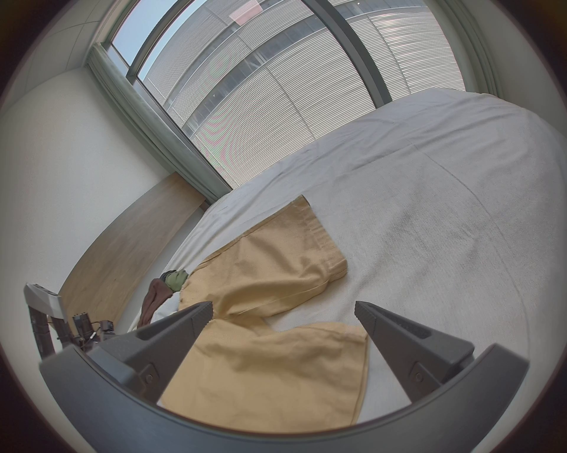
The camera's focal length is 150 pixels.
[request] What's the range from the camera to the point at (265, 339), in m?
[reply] 0.148m
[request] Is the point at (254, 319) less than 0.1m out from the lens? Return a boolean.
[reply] false
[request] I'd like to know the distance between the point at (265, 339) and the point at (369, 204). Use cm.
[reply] 25.1cm
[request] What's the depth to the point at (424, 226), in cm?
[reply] 14.8cm
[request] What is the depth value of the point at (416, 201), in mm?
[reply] 178mm
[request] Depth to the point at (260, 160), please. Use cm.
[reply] 116.7cm
